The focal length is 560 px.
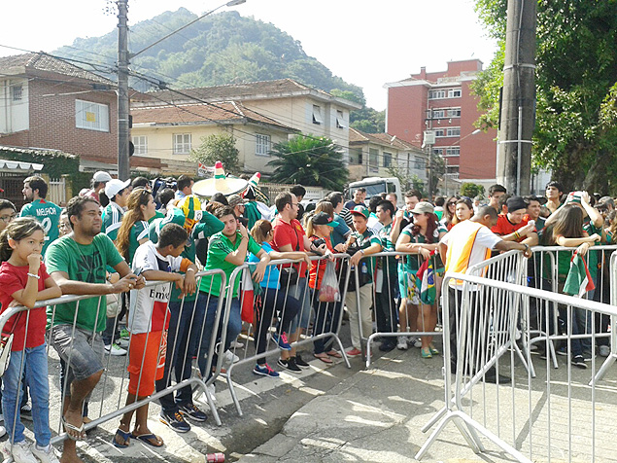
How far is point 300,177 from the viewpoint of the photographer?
112 ft

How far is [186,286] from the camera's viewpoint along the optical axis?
438 centimetres

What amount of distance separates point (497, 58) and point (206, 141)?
18804 mm

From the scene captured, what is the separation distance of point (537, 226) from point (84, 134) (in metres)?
23.0

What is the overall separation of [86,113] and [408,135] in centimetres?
5201

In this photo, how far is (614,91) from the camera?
562 inches

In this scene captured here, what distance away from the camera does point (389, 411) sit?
16.6 feet

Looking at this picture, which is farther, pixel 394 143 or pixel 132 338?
pixel 394 143

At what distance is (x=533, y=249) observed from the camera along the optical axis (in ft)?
21.2

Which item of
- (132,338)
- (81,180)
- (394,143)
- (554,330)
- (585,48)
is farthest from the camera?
(394,143)

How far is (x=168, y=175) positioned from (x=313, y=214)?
70.1 ft

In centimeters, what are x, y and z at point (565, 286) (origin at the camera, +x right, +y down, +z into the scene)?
(302, 65, 660)

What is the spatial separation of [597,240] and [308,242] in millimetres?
3571

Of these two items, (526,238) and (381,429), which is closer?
(381,429)

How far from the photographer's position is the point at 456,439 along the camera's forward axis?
4.43 meters

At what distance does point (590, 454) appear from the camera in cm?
409

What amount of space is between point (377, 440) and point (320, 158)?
3030 centimetres

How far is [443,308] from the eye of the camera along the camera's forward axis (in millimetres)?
4453

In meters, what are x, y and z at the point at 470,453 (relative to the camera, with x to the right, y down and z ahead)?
(1.21, 1.66, 4.19)

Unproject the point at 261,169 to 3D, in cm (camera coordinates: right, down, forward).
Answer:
(-302, -399, 3622)

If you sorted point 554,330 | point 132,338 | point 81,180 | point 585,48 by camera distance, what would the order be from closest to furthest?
point 132,338, point 554,330, point 585,48, point 81,180

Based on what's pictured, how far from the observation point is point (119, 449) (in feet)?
13.4
